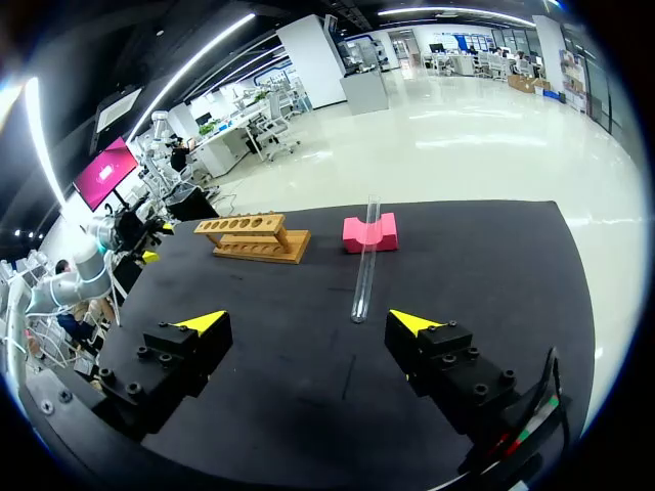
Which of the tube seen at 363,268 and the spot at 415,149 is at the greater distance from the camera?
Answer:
the spot at 415,149
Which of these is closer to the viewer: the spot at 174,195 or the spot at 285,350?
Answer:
the spot at 285,350
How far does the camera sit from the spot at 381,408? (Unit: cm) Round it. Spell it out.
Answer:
seventeen centimetres
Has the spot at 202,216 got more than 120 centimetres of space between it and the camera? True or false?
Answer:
true
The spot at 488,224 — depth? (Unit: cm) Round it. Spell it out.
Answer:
twenty-seven centimetres
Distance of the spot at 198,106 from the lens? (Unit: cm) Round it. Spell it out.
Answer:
five hundred centimetres
